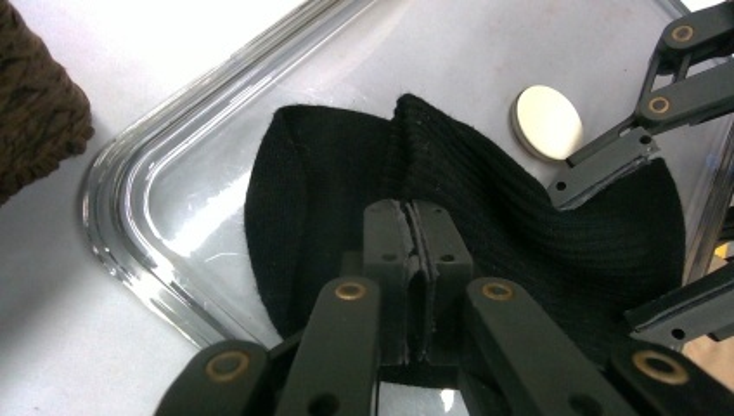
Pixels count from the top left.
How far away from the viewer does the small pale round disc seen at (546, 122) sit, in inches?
6.3 in.

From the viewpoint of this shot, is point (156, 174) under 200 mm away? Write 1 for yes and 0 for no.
1

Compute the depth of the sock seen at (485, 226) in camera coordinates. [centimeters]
11.0 cm.

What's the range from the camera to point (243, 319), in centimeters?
10.7 cm.

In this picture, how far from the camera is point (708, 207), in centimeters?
19.0 cm.

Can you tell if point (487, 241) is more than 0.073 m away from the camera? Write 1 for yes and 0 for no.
1

